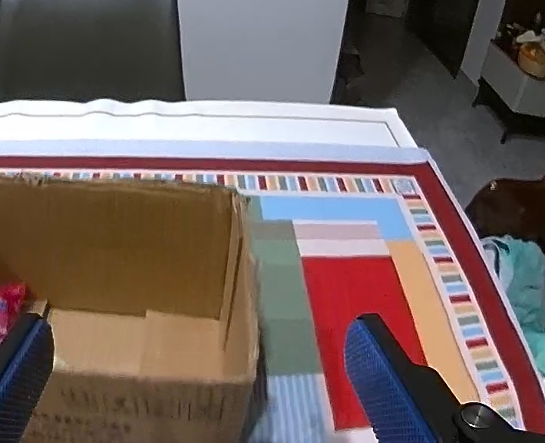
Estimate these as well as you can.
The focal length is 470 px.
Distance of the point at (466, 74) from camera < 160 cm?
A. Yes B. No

B

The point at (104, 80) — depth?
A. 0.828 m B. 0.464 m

A

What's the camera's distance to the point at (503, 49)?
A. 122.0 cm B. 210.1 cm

B

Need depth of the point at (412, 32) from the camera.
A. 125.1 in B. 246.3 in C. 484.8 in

A

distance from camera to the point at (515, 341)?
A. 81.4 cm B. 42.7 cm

B

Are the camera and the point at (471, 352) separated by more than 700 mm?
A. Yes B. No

B

